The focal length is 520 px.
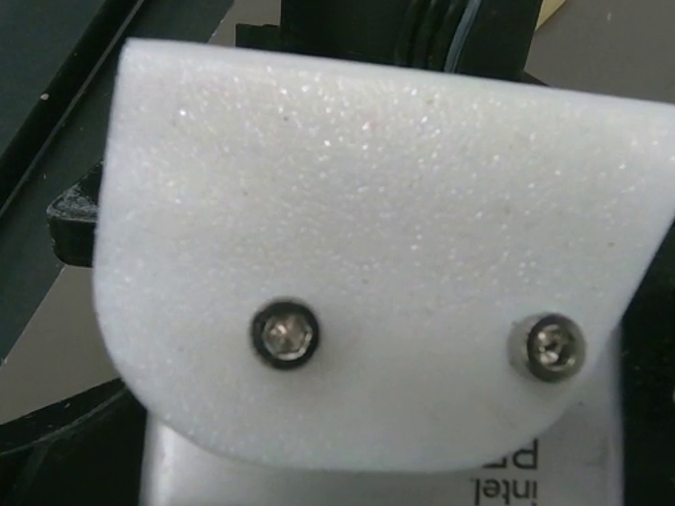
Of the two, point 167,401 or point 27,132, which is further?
point 27,132

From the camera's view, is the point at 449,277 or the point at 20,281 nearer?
the point at 449,277

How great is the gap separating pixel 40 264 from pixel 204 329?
20.2 cm

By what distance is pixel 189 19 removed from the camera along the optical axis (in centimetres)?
22.5

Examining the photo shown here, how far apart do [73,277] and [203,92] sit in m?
0.183

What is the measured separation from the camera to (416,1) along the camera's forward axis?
0.095 metres

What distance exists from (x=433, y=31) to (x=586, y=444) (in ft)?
0.244

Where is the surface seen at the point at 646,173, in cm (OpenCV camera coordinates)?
(3.3, -0.8, 5.3)

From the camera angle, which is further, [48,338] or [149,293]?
[48,338]

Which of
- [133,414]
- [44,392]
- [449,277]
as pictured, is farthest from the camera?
[44,392]

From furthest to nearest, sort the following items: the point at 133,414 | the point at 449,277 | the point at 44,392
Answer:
1. the point at 44,392
2. the point at 133,414
3. the point at 449,277

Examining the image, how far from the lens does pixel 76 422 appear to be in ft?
0.281

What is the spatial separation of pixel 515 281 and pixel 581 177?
0.013 meters

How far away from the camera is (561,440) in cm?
6.3

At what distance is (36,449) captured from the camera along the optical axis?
73mm

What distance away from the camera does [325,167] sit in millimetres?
55

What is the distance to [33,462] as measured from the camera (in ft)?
0.236

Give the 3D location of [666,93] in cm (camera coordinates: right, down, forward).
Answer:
(15.2, -7.3, 23.3)

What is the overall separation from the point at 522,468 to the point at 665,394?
0.022 m

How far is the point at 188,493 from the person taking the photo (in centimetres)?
6.3

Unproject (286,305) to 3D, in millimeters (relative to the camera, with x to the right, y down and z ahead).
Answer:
(-5, 6, 56)

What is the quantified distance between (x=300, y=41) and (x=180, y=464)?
0.087m

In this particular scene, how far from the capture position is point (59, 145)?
0.230 meters
